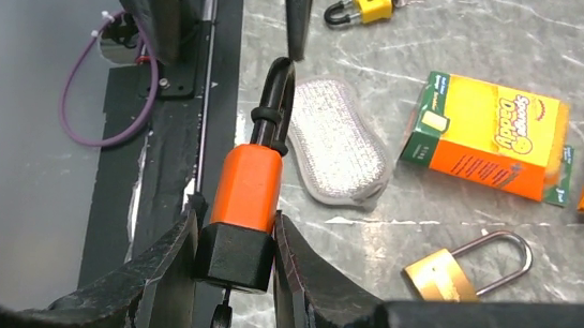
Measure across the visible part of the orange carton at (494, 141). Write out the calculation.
Physical size ≈ 9.4 cm
Edges: (482, 184), (511, 88)
Apparent size = √((511 − 482)² + (184 − 88)²) = 100 px
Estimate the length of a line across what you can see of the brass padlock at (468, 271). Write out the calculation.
Physical size ≈ 11.7 cm
Edges: (414, 290), (530, 251)
Apparent size = √((530 − 414)² + (290 − 251)²) = 122 px
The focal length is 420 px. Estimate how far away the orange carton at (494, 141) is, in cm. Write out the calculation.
Distance = focal length × physical size ÷ apparent size = 420 × 9.4 ÷ 100 = 39.5 cm
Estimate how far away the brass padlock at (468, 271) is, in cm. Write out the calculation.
Distance = focal length × physical size ÷ apparent size = 420 × 11.7 ÷ 122 = 40.3 cm
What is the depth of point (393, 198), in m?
0.432
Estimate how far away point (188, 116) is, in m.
0.500
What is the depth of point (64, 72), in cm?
54.9
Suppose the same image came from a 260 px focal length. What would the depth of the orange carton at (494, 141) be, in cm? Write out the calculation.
Distance = focal length × physical size ÷ apparent size = 260 × 9.4 ÷ 100 = 24.4 cm
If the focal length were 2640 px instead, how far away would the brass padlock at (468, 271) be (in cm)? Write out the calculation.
Distance = focal length × physical size ÷ apparent size = 2640 × 11.7 ÷ 122 = 253.2 cm
